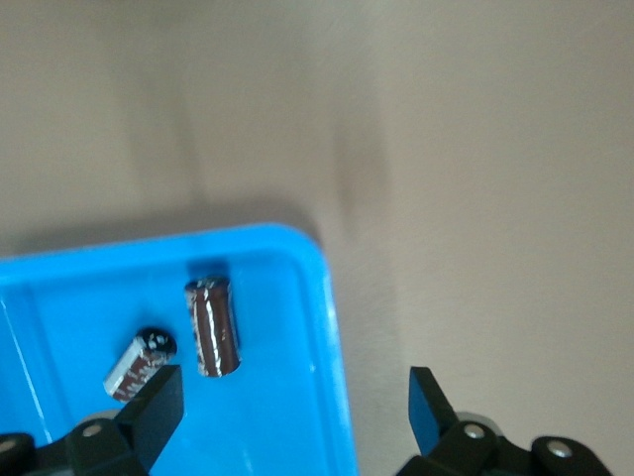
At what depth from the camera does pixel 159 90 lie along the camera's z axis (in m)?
0.240

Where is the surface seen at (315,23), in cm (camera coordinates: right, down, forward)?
(-0.3, -13.1, 22.8)

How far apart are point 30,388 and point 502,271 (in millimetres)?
354

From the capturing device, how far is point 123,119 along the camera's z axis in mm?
244

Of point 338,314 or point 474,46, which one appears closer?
point 474,46

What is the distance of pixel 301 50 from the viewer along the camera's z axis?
232mm

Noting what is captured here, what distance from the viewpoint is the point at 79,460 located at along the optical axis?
3.69 inches

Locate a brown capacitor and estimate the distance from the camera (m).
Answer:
[213, 325], 0.243 m

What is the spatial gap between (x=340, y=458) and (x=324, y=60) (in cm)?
26.3

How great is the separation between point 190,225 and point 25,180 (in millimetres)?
115

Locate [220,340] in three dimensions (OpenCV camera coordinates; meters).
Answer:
(-0.064, 0.063, 0.247)

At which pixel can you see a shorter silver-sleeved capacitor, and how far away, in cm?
(140, 364), 26.4 cm

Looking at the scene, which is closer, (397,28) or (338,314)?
(397,28)

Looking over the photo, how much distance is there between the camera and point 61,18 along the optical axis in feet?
0.763

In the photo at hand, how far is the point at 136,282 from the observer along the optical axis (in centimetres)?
26.6

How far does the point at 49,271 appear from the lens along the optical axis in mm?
233

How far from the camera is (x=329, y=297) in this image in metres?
0.233

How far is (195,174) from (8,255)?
14.9 centimetres

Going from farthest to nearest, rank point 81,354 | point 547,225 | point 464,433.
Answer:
point 81,354
point 547,225
point 464,433
